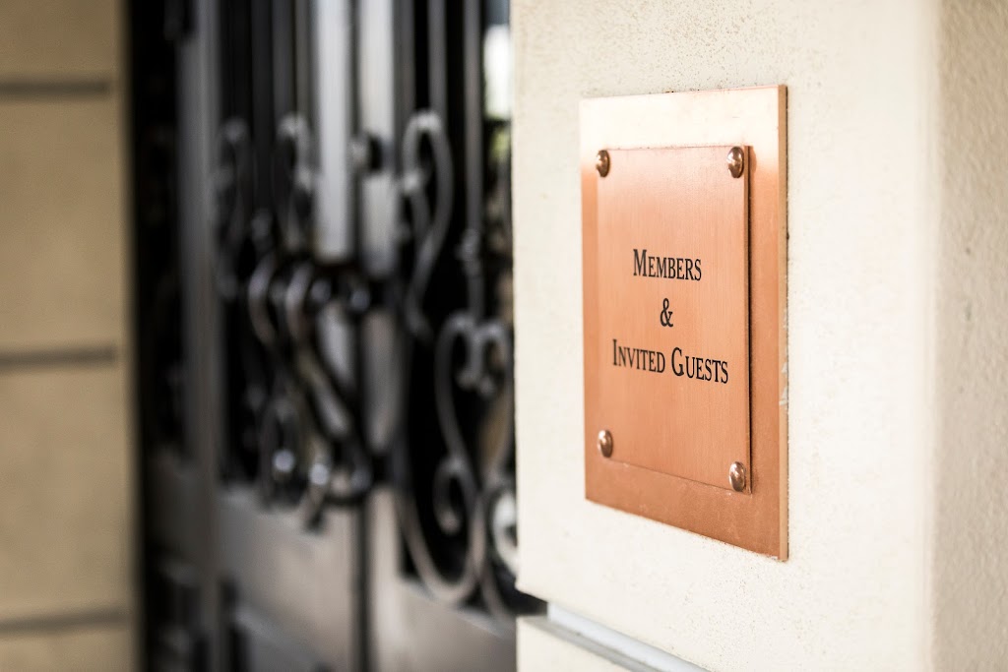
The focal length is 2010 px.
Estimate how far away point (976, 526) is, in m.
1.254
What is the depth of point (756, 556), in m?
1.353
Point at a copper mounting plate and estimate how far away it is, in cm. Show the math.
Location: (706, 312)
Opposite edges: (677, 94), (698, 530)
Apparent span = √((698 - 677)² + (530 - 94)²) = 437 px
Real span ≈ 30.0 cm
Distance from the camera = focal length · real span / apparent span = 2010 · 30.0 / 437 = 138.0 cm
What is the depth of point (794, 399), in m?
1.319
